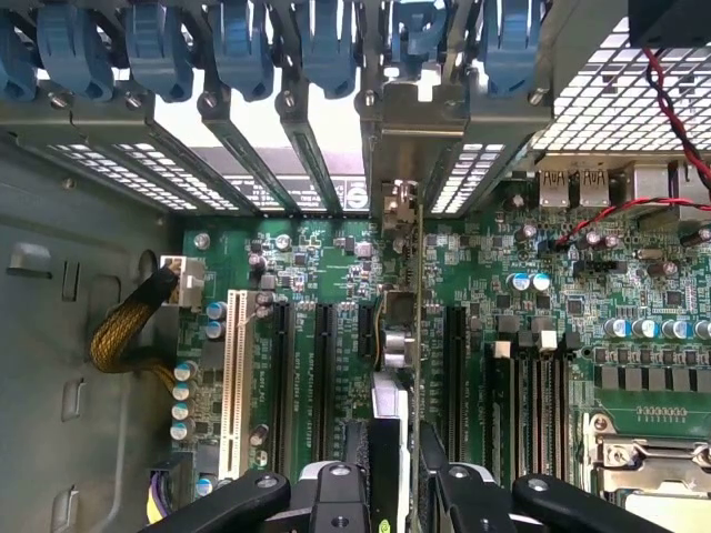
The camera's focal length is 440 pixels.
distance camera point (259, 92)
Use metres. That's 0.107m.
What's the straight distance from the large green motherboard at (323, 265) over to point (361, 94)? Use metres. Looks like 0.119m.
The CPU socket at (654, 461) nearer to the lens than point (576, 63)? no
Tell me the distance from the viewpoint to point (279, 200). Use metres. Around 0.195m.
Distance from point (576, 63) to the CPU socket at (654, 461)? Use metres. My estimate is 0.179m.
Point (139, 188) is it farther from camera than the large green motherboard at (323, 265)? no
